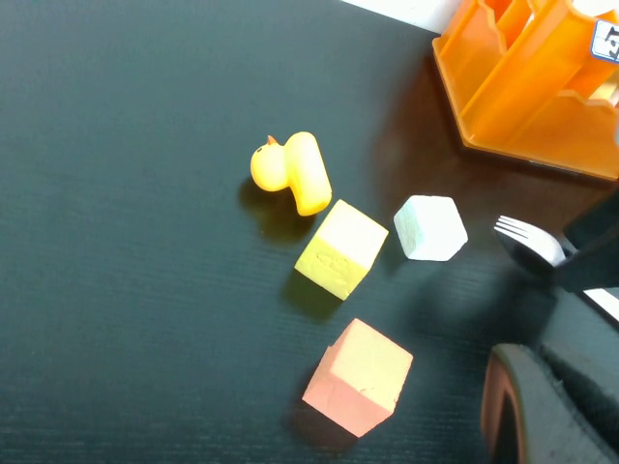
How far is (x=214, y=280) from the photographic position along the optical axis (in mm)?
326

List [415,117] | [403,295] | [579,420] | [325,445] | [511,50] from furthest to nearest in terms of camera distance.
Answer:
[415,117] > [511,50] > [403,295] > [325,445] > [579,420]

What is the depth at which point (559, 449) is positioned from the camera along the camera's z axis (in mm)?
76

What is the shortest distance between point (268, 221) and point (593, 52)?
0.816ft

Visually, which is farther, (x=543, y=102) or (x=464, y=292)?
(x=543, y=102)

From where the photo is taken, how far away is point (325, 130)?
439 millimetres

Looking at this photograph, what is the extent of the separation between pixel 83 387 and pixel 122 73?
21.8 centimetres

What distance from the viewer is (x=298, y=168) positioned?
0.354 meters

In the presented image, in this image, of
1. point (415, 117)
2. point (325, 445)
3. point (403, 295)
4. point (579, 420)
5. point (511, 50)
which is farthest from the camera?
point (415, 117)

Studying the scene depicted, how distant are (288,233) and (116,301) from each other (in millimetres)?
115

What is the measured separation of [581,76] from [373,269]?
0.224 meters

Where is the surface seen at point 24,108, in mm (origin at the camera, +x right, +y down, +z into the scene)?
(-165, -77, 346)

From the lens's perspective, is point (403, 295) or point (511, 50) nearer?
point (403, 295)

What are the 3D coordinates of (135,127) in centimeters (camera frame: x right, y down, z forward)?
(-10.7, -7.2, 37.0)

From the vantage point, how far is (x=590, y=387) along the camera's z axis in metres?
0.092

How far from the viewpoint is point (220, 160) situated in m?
0.380

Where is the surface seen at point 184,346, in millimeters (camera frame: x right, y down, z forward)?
(-62, 54, 297)

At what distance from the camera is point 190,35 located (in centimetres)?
44.2

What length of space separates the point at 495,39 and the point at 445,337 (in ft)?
0.828

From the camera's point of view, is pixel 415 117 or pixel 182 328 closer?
pixel 182 328

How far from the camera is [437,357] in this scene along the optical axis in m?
0.356

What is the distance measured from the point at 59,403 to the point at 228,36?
0.309 m

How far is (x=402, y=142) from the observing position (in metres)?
0.468
